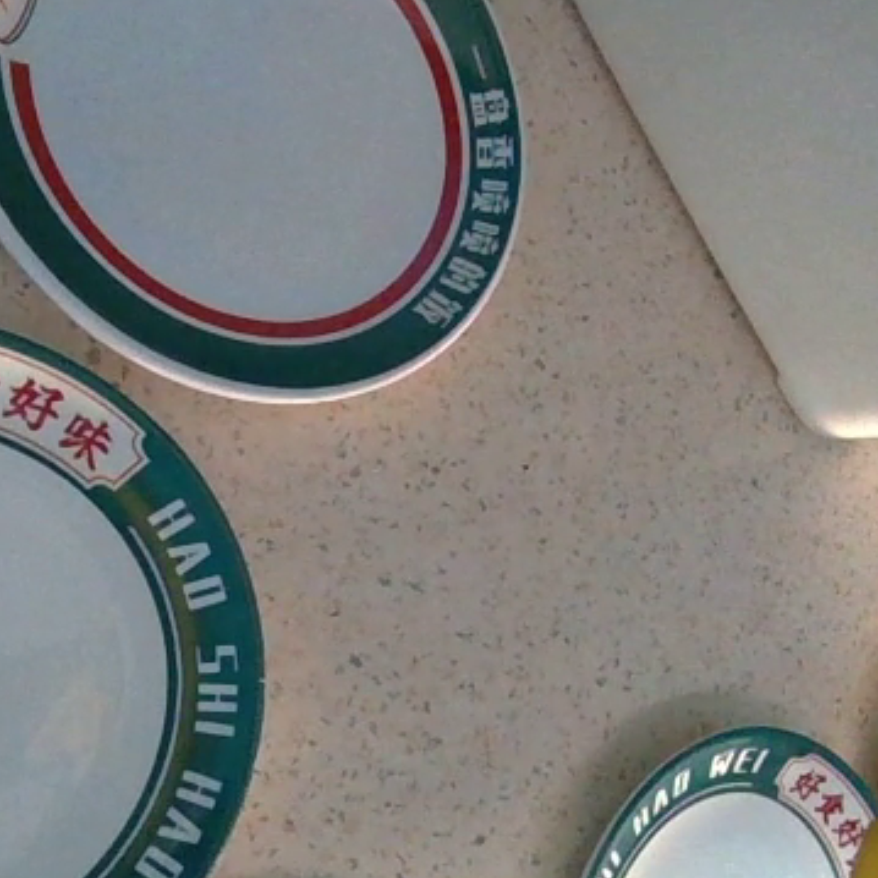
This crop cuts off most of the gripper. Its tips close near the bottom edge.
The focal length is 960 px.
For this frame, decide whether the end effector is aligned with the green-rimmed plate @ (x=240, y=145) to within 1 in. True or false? false
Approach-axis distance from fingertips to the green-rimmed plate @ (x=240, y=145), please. It's 23.5 cm.
